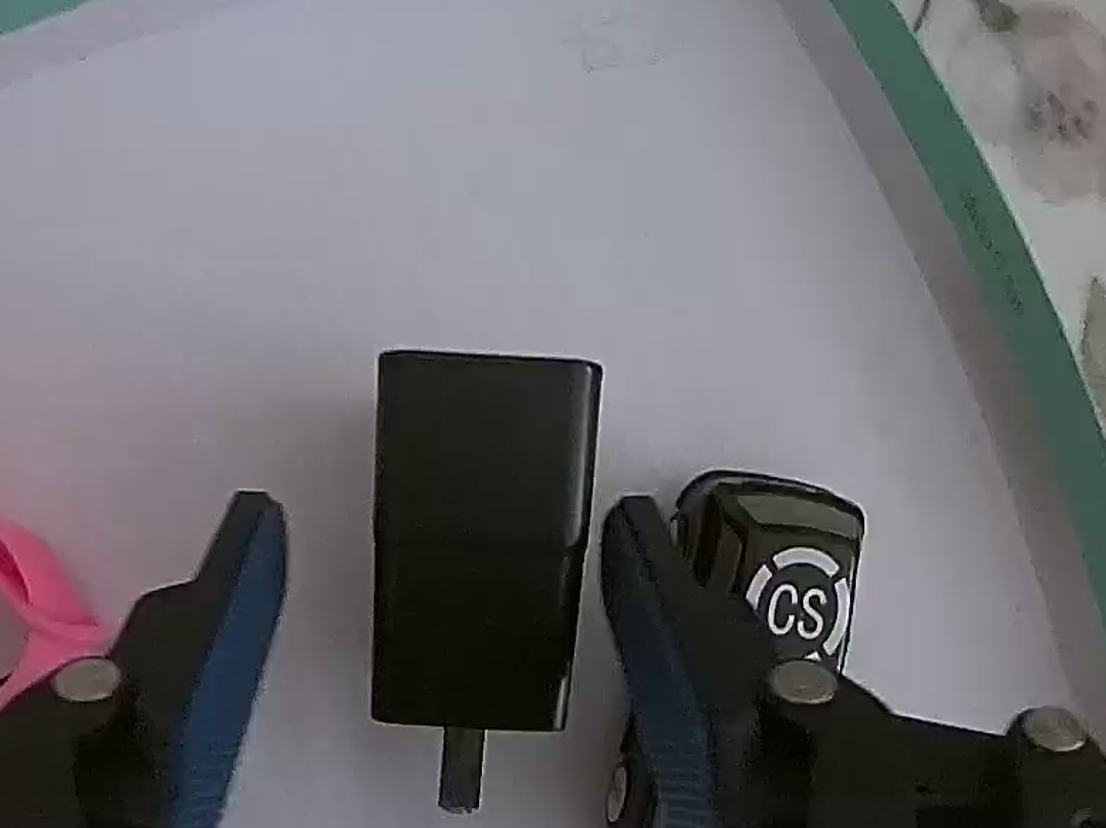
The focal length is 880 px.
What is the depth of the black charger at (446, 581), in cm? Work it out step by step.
Real size ~ 2.7 cm
Opposite edges: (374, 577), (580, 589)
Size in the image = sqrt((580 - 374)**2 + (589 - 577)**2) = 206 px
Distance = focal length * real size / size in the image = 880 * 2.7 / 206 = 11.5 cm
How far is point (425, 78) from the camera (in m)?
0.18
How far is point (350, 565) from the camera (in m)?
0.15
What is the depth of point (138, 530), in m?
0.15
